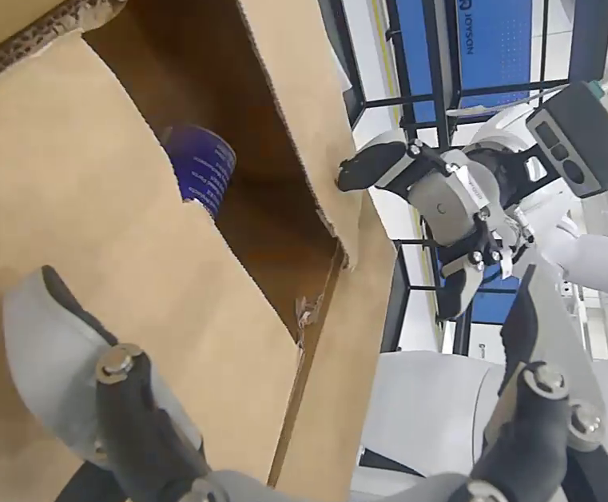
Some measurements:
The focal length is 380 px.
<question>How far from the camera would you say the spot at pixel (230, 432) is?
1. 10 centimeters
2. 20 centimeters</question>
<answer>2</answer>
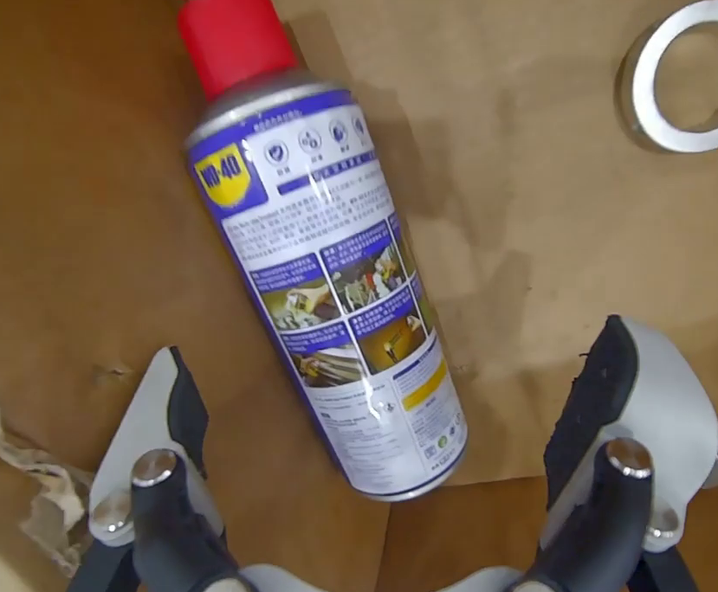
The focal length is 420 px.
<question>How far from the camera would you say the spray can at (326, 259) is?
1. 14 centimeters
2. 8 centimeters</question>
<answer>1</answer>
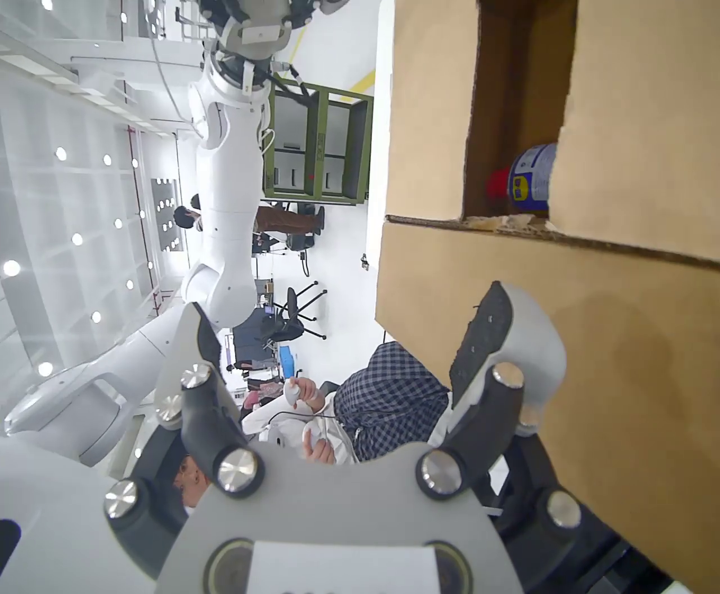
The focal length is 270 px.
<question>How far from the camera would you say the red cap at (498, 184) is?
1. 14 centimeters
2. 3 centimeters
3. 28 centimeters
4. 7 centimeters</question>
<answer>3</answer>
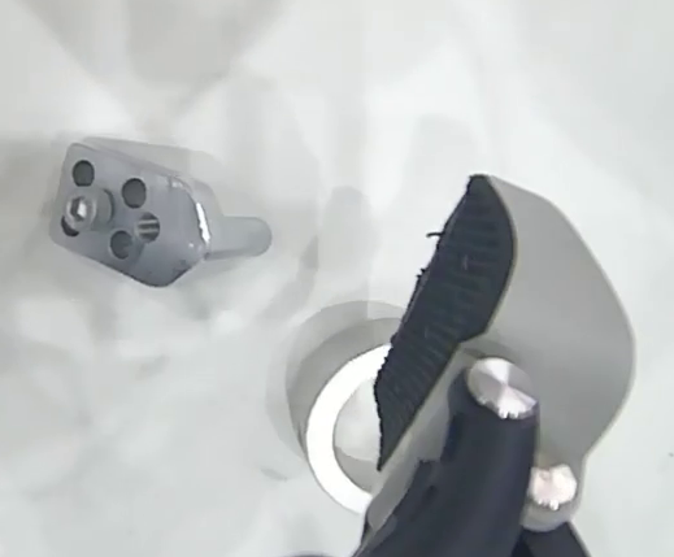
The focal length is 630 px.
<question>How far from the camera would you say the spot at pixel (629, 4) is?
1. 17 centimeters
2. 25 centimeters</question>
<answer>1</answer>
